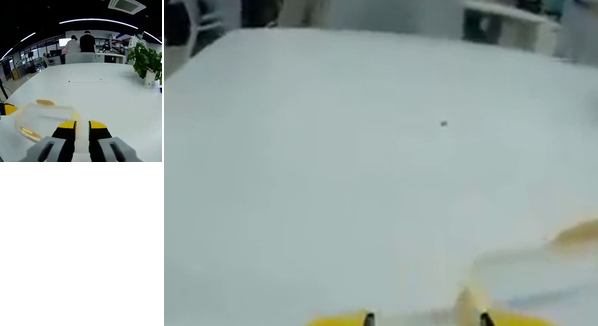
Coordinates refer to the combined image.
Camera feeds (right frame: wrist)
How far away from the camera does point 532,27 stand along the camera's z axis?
2.730 m

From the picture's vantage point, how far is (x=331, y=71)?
0.593 metres

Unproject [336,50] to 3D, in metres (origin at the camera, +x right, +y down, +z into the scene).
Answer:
(-0.111, -0.263, 0.737)

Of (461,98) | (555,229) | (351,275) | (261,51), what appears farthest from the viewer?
(261,51)

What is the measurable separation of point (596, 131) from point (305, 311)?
0.561 m

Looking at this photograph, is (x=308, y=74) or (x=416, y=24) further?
(x=416, y=24)

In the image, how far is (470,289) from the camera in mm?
221

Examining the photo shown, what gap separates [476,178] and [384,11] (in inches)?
30.33

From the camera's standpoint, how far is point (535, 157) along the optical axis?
40.0 centimetres

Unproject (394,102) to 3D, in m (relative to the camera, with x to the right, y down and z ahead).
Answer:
(0.020, -0.092, 0.496)

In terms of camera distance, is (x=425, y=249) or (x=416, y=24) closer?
(x=425, y=249)

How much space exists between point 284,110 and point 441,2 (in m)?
0.734

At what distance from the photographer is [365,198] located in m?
0.306

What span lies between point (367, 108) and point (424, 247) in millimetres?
262

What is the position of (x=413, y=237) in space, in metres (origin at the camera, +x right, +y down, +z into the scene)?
(0.026, 0.062, 0.270)

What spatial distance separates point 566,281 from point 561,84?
668mm

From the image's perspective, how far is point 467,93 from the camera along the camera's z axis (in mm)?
567

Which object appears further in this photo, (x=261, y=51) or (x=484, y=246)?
(x=261, y=51)

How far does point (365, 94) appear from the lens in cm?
51.1

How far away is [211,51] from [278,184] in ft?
1.879

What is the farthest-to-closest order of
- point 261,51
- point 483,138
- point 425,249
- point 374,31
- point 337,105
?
point 374,31
point 261,51
point 337,105
point 483,138
point 425,249

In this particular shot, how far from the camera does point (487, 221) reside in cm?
29.0

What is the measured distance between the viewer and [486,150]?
1.311 feet
